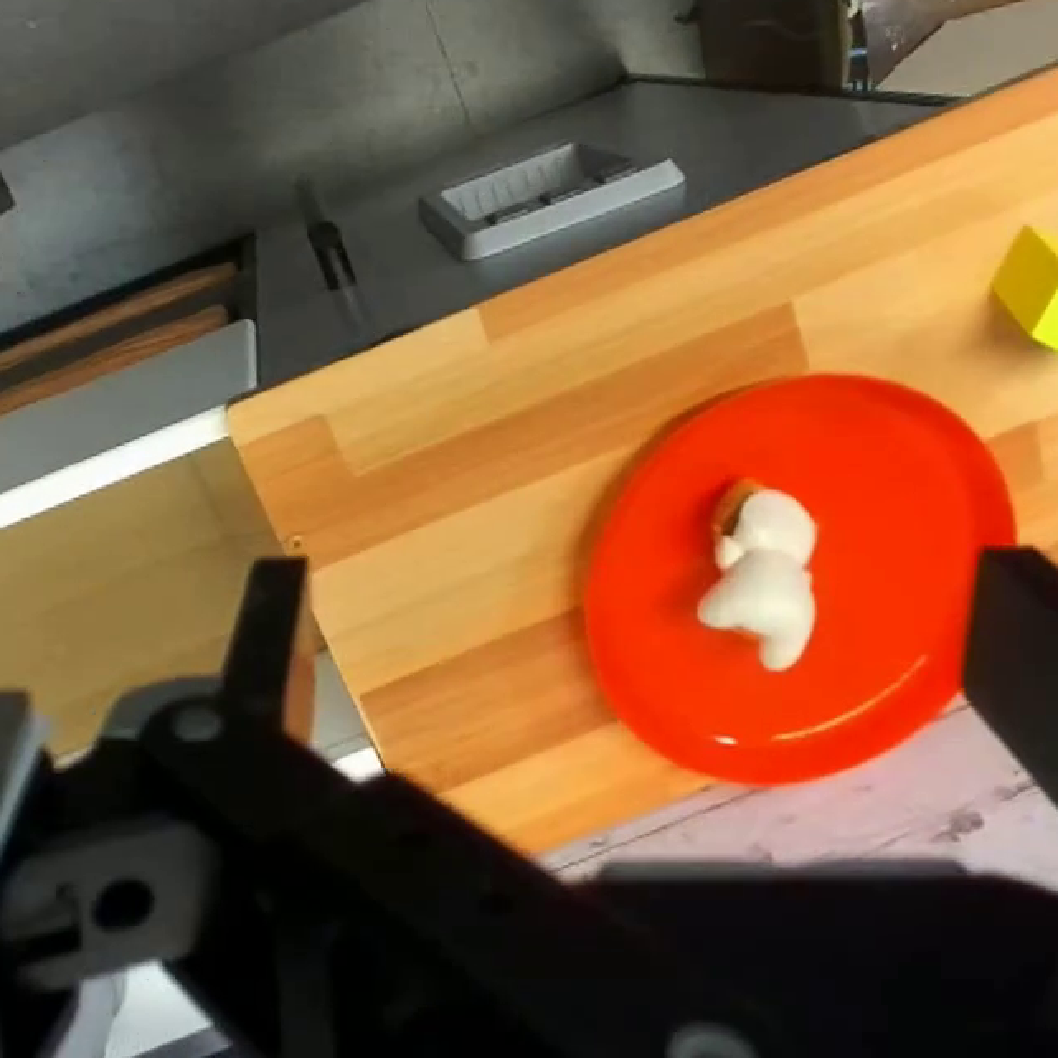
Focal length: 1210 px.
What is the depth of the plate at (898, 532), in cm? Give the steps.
True size ~ 18.7 cm
Edge pixels: (711, 777), (861, 377)
Size in the image = sqrt((861 - 711)**2 + (777 - 377)**2) = 427 px
Depth = focal length * true size / size in the image = 1210 * 18.7 / 427 = 53.0 cm
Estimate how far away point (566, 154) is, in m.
0.730
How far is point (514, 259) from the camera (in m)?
0.548
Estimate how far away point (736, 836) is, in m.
0.553
